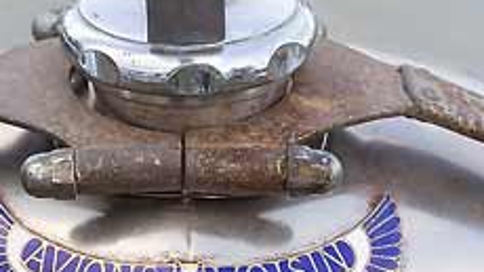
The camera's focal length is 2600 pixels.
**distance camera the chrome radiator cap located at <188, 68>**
It's roughly 81 centimetres from the lens.

